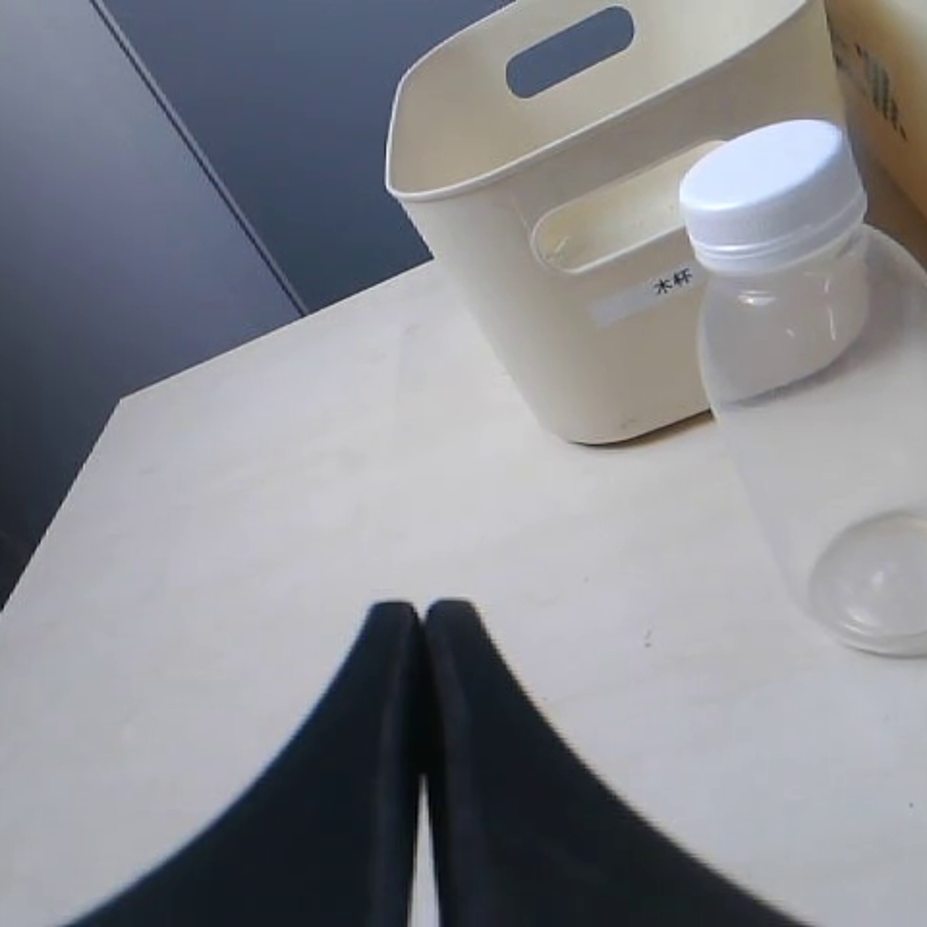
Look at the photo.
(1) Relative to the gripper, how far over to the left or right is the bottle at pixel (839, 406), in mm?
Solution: Should be 113 mm to the right.
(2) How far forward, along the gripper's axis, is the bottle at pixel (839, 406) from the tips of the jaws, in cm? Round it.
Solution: Something like 14 cm.
